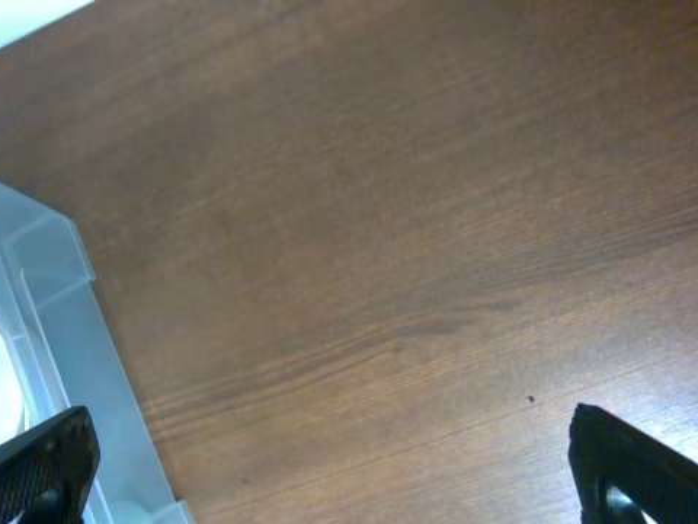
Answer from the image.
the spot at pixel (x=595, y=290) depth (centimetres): 36.9
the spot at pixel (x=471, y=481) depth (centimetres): 35.9
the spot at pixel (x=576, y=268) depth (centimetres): 37.2
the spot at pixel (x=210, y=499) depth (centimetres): 37.6
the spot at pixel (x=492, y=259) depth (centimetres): 38.0
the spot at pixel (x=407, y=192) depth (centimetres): 39.4
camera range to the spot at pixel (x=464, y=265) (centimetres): 38.1
